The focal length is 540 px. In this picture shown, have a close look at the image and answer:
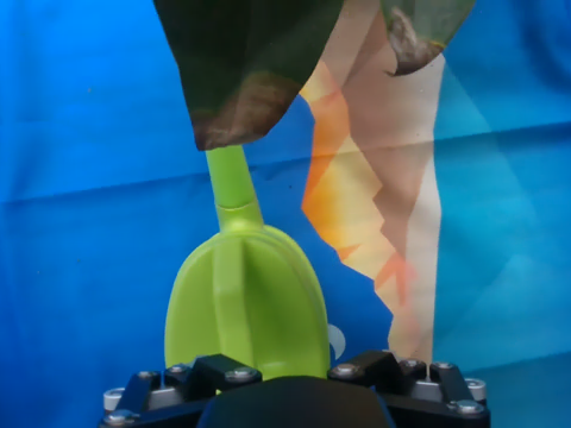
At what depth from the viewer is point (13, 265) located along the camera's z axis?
0.520 m

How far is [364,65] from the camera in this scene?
0.518 meters

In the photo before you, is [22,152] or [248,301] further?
[22,152]

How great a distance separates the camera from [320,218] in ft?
1.705

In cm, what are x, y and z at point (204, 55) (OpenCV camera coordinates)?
(-3.2, -6.2, 21.3)

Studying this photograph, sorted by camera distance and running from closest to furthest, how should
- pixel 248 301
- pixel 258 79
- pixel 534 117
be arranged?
1. pixel 258 79
2. pixel 248 301
3. pixel 534 117

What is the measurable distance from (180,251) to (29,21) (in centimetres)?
26.2

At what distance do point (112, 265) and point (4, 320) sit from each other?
0.367 ft

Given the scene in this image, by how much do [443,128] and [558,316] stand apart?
0.214m

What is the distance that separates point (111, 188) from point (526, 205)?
401mm

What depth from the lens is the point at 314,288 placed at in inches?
15.89

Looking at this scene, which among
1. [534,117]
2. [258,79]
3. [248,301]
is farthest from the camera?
[534,117]

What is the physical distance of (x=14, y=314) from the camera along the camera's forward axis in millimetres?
520

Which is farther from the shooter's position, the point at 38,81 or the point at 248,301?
the point at 38,81

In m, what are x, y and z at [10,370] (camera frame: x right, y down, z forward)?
(-0.259, 0.147, 0.519)

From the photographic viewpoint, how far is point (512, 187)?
1.694 feet

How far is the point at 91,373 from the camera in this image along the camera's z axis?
52.0 centimetres

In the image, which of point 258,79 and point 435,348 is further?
point 435,348

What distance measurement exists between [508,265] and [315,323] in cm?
24.3

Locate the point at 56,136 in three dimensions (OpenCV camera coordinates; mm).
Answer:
(-218, -74, 521)

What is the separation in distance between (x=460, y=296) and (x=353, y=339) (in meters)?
0.112

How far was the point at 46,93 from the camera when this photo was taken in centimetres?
52.2

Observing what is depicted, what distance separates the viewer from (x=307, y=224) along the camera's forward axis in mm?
520
